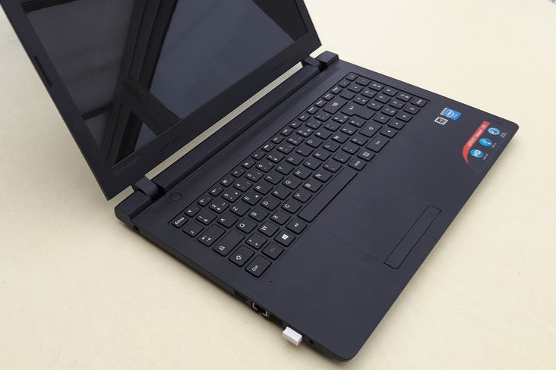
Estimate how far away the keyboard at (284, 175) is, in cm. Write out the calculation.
Opposite edges: (212, 251), (381, 83)
Real size ≈ 26.0 cm
Apparent size = √((381 - 212)² + (251 - 83)²) = 238 px
Focal length ≈ 610 px
Distance from the camera = focal length · real size / apparent size = 610 · 26.0 / 238 = 66.6 cm
